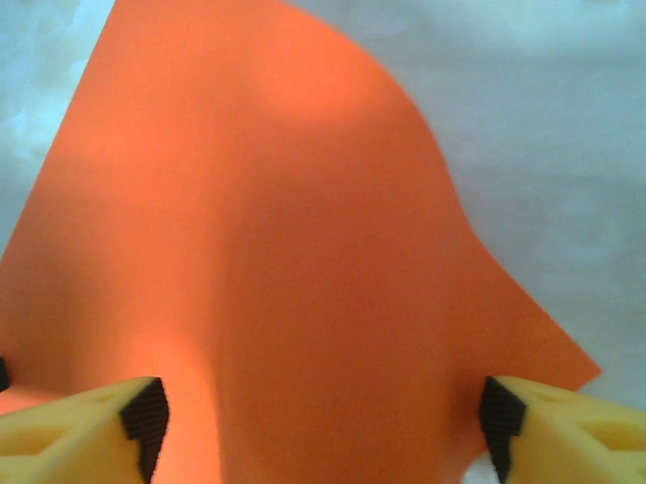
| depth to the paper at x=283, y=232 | 4.4 inches. |
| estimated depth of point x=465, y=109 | 3.7 inches. |
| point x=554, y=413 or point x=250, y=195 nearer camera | Point x=554, y=413. |
